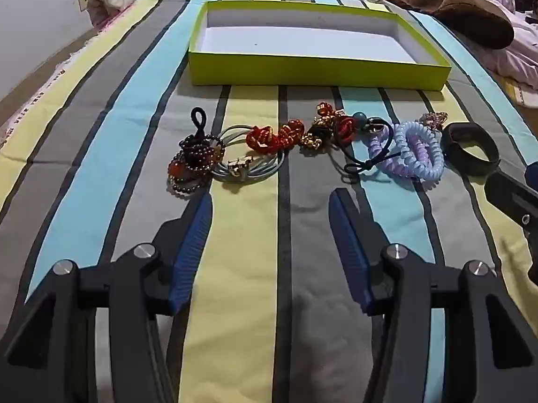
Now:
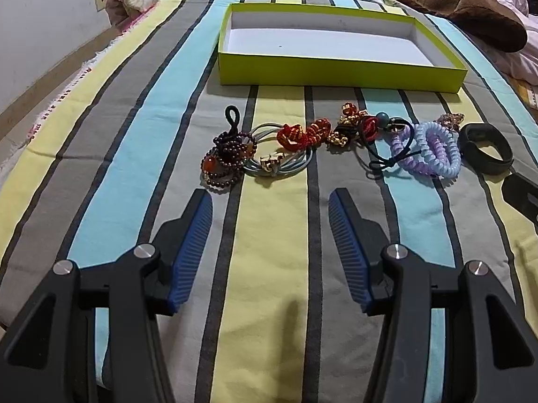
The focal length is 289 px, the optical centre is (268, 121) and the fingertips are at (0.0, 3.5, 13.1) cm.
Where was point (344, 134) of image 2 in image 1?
[318, 135]
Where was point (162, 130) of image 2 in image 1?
[131, 133]
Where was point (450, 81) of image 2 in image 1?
[433, 79]
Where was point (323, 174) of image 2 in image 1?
[295, 178]
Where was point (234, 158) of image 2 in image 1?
[201, 162]
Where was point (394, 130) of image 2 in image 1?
[372, 131]
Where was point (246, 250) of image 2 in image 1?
[210, 261]
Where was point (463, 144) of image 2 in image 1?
[446, 144]
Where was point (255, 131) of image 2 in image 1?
[225, 134]
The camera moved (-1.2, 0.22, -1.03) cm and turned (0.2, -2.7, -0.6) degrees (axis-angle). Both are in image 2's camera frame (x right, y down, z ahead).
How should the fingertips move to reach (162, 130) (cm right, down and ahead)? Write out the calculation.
Match in image 1: (131, 133)
Lens distortion: too large to triangulate
Depth ≈ 22.5 cm
Right of the camera ≈ -8.6 cm
Down from the camera ≈ 0.7 cm
From the fingertips = (right, down, depth) - fingertips = (-8.6, 0.7, 22.5) - (0.0, 3.5, 13.1) = (-8.6, -2.8, 9.4) cm
Between the fingers? no
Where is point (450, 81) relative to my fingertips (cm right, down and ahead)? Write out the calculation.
Match in image 1: (433, 79)
Lens distortion: too large to triangulate
Depth ≈ 28.1 cm
Right of the camera ≈ 20.7 cm
Down from the camera ≈ -4.5 cm
From the fingertips = (right, down, depth) - fingertips = (20.7, -4.5, 28.1) - (0.0, 3.5, 13.1) = (20.7, -8.0, 15.0) cm
Between the fingers? no
